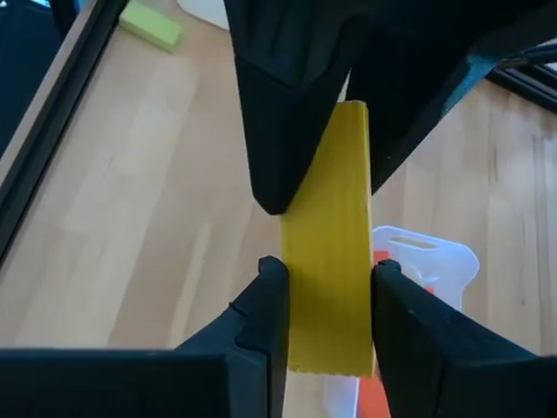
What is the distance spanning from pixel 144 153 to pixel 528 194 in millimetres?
561

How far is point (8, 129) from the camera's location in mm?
683

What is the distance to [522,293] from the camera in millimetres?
503

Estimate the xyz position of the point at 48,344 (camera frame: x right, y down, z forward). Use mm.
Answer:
(-191, 112, 318)

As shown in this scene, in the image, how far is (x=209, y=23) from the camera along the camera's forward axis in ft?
1.529

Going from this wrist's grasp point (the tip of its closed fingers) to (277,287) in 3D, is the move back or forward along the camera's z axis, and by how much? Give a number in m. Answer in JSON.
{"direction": "back", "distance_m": 0.024}

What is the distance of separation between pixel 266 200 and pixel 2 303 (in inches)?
12.51

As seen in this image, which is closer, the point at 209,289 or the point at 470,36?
the point at 470,36

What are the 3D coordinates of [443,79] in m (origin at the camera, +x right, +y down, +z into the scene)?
(0.046, -0.036, 0.101)

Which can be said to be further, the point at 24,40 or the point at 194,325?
the point at 24,40

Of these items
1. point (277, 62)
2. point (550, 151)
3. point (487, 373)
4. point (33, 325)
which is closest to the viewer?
point (487, 373)

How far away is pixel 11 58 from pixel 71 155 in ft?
1.702

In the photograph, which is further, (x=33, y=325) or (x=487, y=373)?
(x=33, y=325)

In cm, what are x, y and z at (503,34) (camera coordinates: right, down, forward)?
(5.8, -4.5, 9.4)

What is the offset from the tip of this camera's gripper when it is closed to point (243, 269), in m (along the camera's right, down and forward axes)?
(-0.052, 0.043, 0.280)

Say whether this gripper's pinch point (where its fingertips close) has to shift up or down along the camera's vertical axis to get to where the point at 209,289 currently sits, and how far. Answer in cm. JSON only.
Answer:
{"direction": "down", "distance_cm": 5.9}

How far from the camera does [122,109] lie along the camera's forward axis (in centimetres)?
39.8

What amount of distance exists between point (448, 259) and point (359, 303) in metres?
0.343

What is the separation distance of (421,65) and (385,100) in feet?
0.046

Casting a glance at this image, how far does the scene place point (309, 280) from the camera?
10.3 centimetres

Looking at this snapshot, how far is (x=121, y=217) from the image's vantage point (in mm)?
366

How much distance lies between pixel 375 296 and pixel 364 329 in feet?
0.042

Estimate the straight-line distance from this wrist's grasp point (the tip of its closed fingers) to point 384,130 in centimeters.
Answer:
4.7

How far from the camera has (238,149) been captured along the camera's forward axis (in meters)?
0.428

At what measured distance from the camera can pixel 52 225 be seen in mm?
345

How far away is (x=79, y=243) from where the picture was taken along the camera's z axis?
0.348 metres

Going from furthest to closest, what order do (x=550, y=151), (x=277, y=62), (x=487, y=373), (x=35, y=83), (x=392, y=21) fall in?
(x=35, y=83) > (x=550, y=151) > (x=392, y=21) > (x=277, y=62) > (x=487, y=373)
